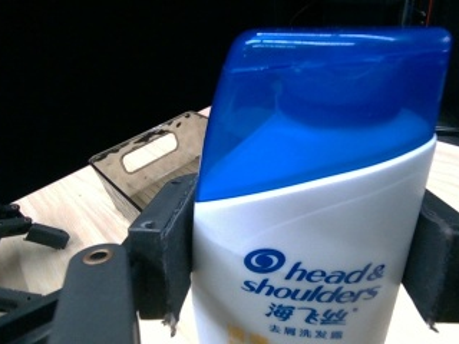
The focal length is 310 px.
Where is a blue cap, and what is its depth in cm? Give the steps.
Position in the image: (327, 98)
Edges: (321, 31), (324, 177)
Span in pixels = sqrt((324 - 321)**2 + (177 - 31)**2) = 146 px
Real span ~ 2.8 cm
Distance from the camera = focal length * real span / span in pixels = 310 * 2.8 / 146 = 5.9 cm
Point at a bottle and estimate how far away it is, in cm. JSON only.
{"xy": [319, 146], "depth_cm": 6.2}
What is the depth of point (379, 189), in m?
0.063
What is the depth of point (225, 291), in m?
0.077
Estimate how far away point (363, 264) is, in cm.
7.0
